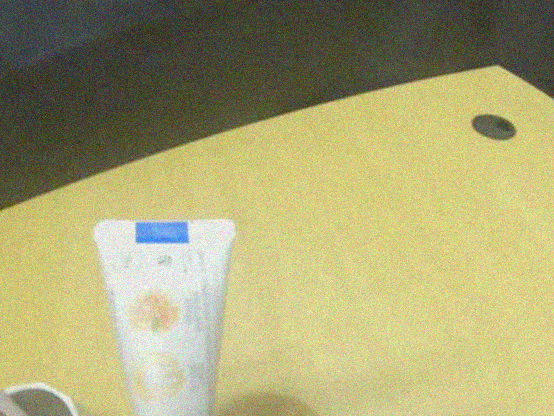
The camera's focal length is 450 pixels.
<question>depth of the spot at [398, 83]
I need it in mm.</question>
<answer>579 mm</answer>
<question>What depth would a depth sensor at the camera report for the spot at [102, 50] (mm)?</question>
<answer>465 mm</answer>
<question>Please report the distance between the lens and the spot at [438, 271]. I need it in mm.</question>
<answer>339 mm</answer>
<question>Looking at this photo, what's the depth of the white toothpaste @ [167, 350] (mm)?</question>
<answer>101 mm</answer>
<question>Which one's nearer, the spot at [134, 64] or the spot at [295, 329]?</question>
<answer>The spot at [295, 329]</answer>
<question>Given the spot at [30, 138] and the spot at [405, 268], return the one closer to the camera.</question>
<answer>The spot at [405, 268]</answer>
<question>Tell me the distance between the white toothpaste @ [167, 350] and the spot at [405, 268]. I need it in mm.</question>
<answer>279 mm</answer>
